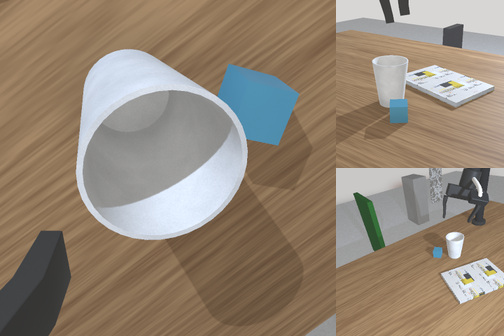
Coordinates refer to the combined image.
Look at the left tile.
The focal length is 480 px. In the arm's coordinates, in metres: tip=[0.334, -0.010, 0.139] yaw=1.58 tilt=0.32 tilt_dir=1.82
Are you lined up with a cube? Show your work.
Cube: at (258, 103)
Going straight down, the gripper lands at: (128, 67)
Gap right in the picture ≈ 0.080 m
Gap up in the picture ≈ -0.020 m
Picture right, in the arm's axes = (cos(yaw), sin(yaw)) = (cos(1.58), sin(1.58)) = (-0.009, 1.000)
Picture up, in the arm's axes = (-sin(yaw), cos(yaw)) = (-1.000, -0.009)
Move = gap right · picture right + gap up · picture up = 0.080 · (-0.009, 1.000) + (-0.020) · (-1.000, -0.009) = (0.019, 0.080) m
Target = tip + move = (0.334, -0.010) + (0.019, 0.080) = (0.353, 0.070) m
Length of the move = √(0.019² + 0.080²) = 0.082 m
Lined up (within 0.02 m)? 0.082 ≥ 0.02, so no
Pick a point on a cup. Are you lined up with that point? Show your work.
Cup: at (154, 148)
Going straight down, the gripper lands at: (128, 67)
Gap right in the picture ≈ 0.010 m
Gap up in the picture ≈ -0.048 m
Picture right, in the arm's axes = (cos(yaw), sin(yaw)) = (cos(1.58), sin(1.58)) = (-0.009, 1.000)
Picture up, in the arm's axes = (-sin(yaw), cos(yaw)) = (-1.000, -0.009)
Move = gap right · picture right + gap up · picture up = 0.010 · (-0.009, 1.000) + (-0.048) · (-1.000, -0.009) = (0.048, 0.010) m
Target = tip + move = (0.334, -0.010) + (0.048, 0.010) = (0.382, 0.000) m
Length of the move = √(0.048² + 0.010²) = 0.049 m
Lined up (within 0.02 m)? 0.049 ≥ 0.02, so no
